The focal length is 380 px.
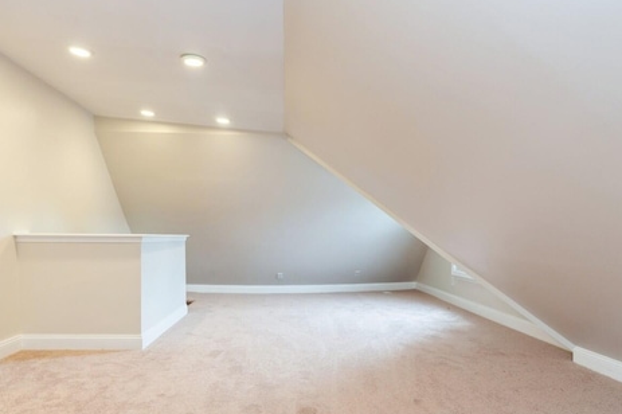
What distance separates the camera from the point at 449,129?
6.07 feet

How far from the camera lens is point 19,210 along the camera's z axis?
297cm

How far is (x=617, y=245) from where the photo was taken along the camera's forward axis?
172cm

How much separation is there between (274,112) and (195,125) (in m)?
1.22

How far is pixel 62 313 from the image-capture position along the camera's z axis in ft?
9.79

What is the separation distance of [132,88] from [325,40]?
213cm

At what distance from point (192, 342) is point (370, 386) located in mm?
1683

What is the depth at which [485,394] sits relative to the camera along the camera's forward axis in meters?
2.40

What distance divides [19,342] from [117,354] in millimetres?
815

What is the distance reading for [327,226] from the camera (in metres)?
5.54

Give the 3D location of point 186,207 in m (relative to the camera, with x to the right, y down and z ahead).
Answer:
(-1.76, 0.01, 5.23)

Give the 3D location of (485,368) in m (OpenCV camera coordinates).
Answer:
(1.29, 1.21, 2.88)

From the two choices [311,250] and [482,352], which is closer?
[482,352]

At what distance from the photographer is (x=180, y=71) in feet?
9.63

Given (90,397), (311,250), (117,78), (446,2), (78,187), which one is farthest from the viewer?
(311,250)

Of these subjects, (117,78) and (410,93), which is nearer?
(410,93)

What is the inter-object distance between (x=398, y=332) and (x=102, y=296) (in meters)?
2.79

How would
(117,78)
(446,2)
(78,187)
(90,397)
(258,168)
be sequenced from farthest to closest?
(258,168), (78,187), (117,78), (90,397), (446,2)

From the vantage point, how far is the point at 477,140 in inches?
69.0

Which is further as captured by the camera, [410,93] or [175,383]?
[175,383]

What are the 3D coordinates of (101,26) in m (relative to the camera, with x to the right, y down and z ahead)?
(-1.29, -1.11, 2.29)

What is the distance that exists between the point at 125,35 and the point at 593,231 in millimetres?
2792

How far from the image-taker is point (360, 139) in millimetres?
2751
